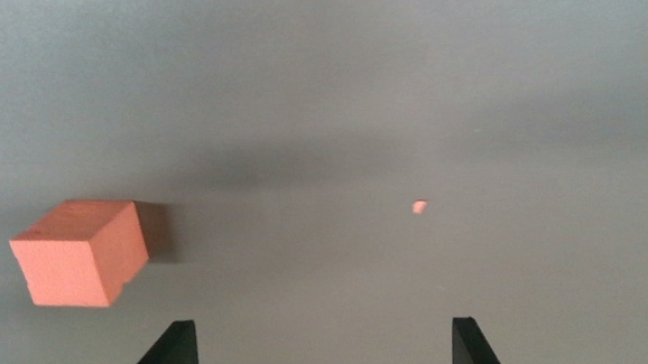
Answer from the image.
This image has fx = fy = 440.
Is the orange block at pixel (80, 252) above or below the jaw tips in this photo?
above

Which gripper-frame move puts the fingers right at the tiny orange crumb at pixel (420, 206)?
0.067 m to the right / 0.005 m up / 0.189 m forward

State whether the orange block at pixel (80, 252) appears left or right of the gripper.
left

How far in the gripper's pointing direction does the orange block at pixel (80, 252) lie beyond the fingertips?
about 0.148 m

